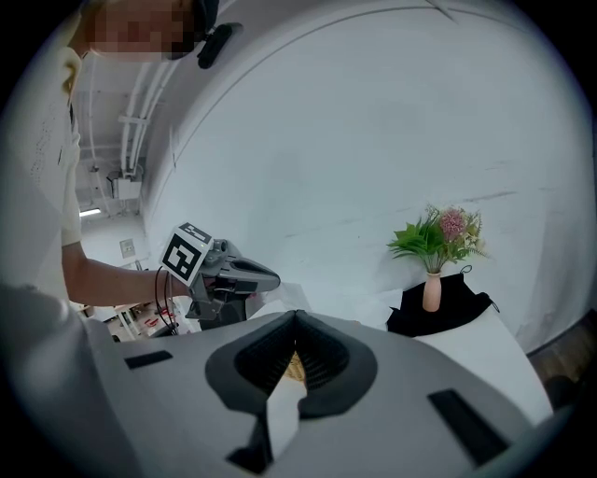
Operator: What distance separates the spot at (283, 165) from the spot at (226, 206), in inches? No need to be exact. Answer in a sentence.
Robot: From the spot at (283, 165) to the spot at (226, 206) it is 19 inches.
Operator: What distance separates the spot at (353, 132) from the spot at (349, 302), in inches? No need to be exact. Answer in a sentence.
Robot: From the spot at (353, 132) to the spot at (349, 302) it is 26 inches.
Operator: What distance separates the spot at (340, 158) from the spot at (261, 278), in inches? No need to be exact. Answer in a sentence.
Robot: From the spot at (340, 158) to the spot at (261, 278) it is 20 inches.
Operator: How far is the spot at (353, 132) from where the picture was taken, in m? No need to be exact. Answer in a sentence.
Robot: The distance from the camera to the spot at (353, 132) is 0.43 meters.
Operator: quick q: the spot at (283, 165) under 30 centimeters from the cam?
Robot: Nope
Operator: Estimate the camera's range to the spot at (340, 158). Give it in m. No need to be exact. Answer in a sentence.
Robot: The distance from the camera to the spot at (340, 158) is 0.47 meters.
